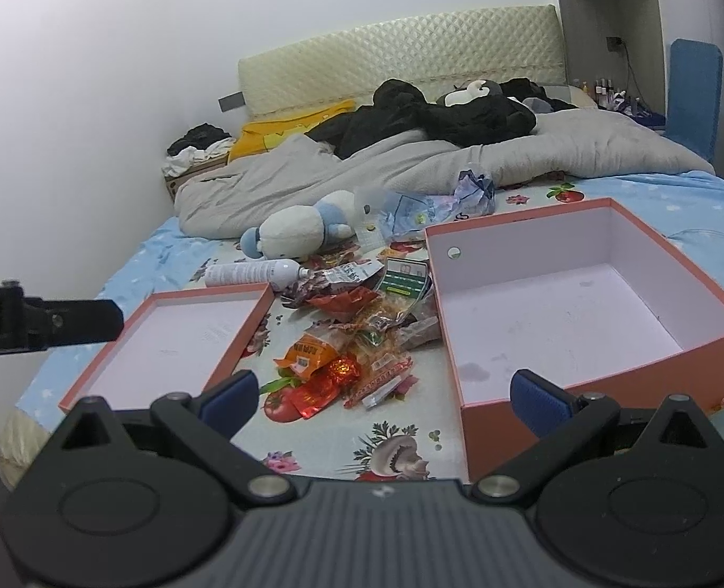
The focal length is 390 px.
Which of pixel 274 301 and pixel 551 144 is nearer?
pixel 274 301

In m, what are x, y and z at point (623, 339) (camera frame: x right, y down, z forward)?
(0.338, 0.062, 0.428)

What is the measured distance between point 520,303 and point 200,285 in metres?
0.667

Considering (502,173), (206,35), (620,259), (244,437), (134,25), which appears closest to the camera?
(244,437)

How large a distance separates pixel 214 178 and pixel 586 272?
1.268 metres

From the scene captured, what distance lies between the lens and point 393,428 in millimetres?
423

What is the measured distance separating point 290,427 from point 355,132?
98.7 centimetres

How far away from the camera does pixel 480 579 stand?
0.038 meters

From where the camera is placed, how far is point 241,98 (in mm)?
2112

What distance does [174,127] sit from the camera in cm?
207.4

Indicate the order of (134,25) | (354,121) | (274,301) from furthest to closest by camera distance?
(134,25)
(354,121)
(274,301)

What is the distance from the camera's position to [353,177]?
905mm

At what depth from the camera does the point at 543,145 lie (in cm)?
85.6

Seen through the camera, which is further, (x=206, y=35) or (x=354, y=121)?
(x=206, y=35)

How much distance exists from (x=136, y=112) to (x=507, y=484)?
7.574 ft

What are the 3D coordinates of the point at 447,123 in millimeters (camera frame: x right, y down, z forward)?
(237, -482, 1024)

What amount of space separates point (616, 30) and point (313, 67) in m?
1.769

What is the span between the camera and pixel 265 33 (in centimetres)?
187.1

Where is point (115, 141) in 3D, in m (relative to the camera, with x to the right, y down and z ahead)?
(-1.250, -0.745, 1.582)

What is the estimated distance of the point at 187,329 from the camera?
2.269 ft

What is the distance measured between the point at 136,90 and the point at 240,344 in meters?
1.932

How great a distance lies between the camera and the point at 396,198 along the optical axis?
0.816 m

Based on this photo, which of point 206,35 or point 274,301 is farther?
point 206,35
